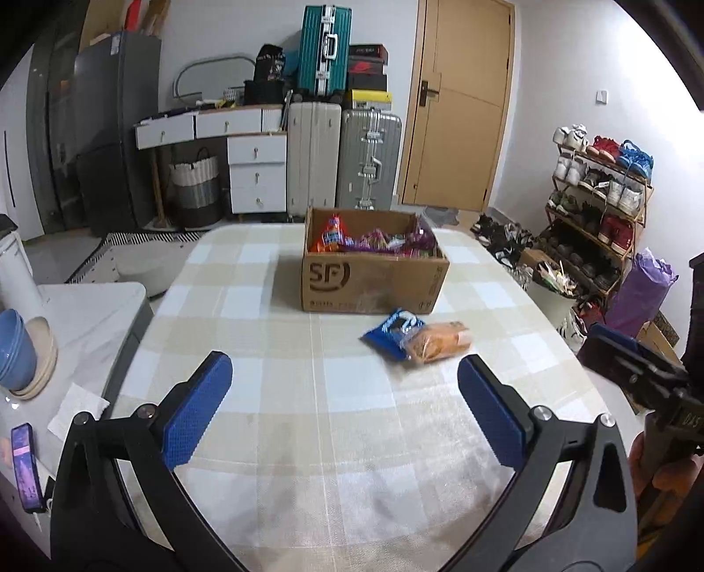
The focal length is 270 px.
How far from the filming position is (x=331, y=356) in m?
0.405

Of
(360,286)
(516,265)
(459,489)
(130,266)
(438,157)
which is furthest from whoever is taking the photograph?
(438,157)

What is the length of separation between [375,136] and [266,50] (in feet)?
3.755

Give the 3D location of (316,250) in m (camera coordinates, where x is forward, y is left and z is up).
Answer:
(0.487, 0.052, 0.047)

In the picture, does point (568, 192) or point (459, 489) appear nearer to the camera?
point (459, 489)

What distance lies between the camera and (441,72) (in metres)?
2.080

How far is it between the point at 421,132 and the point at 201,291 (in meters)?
2.698

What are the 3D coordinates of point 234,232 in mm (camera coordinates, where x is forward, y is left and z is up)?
(714, 314, 125)

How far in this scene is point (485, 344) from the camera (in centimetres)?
44.7

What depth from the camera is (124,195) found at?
1.516 metres

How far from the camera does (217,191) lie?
188.7 cm

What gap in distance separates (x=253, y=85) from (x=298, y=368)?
1972mm

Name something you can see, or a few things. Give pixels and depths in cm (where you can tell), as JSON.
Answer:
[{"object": "orange packet", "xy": [440, 341], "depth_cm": 37.8}, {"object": "blue cookie packet", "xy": [391, 327], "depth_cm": 43.6}, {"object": "open cardboard box", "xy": [374, 281], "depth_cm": 44.5}, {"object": "checked tablecloth", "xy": [308, 439], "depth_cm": 28.9}, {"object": "shoe rack", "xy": [603, 198]}, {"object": "phone", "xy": [23, 467]}]

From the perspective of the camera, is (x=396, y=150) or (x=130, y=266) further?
(x=396, y=150)

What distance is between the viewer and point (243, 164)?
5.609 feet

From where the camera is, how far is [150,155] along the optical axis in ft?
5.639

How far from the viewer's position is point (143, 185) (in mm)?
1730

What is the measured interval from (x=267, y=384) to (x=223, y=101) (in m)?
1.952
